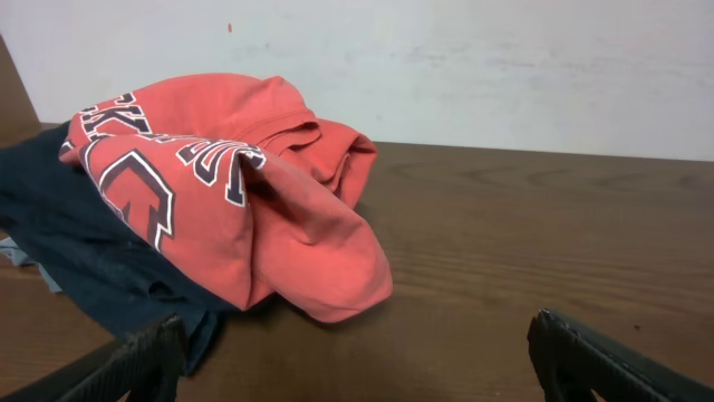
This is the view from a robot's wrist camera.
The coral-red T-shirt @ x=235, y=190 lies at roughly 19.5 cm from the camera.
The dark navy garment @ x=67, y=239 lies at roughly 26.7 cm from the camera.
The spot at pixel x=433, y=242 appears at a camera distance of 39.5 cm.
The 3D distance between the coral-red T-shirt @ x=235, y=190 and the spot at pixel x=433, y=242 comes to 25.4 cm.
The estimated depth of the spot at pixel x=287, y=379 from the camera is 25.8 cm.
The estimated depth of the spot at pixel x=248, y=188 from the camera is 21.5 cm.
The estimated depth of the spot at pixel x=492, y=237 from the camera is 40.7 cm.
